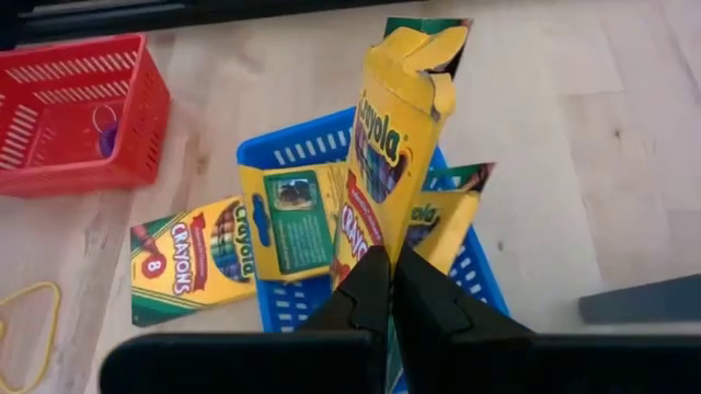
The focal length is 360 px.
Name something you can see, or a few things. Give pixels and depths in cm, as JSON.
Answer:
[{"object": "yellow crayon pack", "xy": [386, 153], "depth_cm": 10.2}]

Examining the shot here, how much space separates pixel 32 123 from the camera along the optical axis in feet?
1.022

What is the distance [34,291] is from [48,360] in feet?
0.179

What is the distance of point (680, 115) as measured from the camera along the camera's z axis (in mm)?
243

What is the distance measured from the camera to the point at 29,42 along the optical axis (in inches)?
14.24

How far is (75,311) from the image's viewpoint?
252mm

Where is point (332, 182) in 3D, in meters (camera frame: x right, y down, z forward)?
(-0.012, -0.010, 0.218)

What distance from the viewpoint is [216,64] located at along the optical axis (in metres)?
0.323

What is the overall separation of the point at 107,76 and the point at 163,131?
0.066 meters

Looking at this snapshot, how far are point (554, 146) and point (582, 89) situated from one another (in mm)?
55

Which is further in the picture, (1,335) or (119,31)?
(119,31)

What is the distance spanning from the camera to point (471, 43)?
291 mm

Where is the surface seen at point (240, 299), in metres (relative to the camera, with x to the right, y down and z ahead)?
(-0.075, 0.068, 0.237)

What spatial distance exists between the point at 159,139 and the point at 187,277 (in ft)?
0.403

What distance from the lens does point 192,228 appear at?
25.1 centimetres

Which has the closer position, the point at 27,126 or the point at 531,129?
the point at 531,129

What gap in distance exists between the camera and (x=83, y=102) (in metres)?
0.316

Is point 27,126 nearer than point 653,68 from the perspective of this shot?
No
